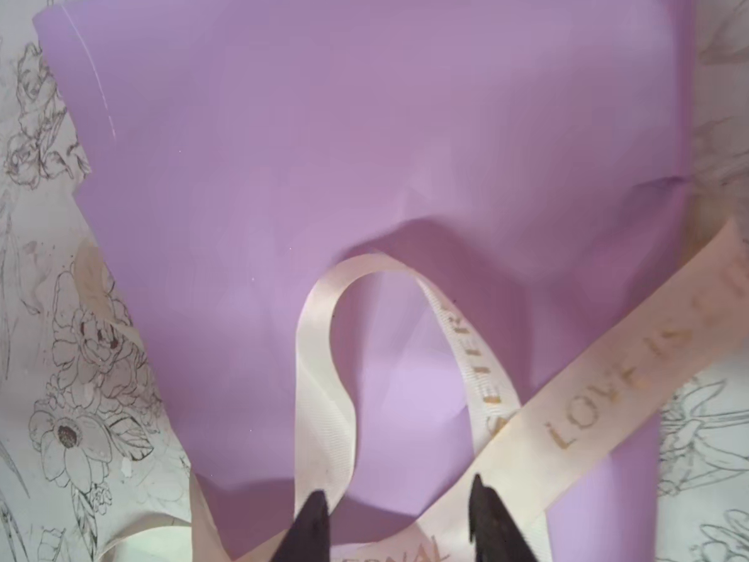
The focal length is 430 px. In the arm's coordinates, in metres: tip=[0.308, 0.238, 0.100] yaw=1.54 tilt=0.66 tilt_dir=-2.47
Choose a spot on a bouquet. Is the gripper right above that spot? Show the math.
Bouquet: pixel (362, 133)
Spot straight below the gripper: (473, 427)
Error right in the image ≈ -0.032 m
Error up in the image ≈ 0.097 m
Image right, in the arm's axes = (cos(yaw), sin(yaw)) = (cos(1.54), sin(1.54)) = (0.031, 1.000)
Image up, in the arm's axes = (-sin(yaw), cos(yaw)) = (-1.000, 0.031)
Move = error right × image right + error up × image up = -0.032 × (0.031, 1.000) + 0.097 × (-1.000, 0.031) = (-0.098, -0.029) m
New position = tip + move = (0.308, 0.238) + (-0.098, -0.029) = (0.210, 0.209) m
Distance to move = √((-0.098)² + (-0.029)²) = 0.102 m
Lined up (within 0.02 m)? 0.102 ≥ 0.02, so no
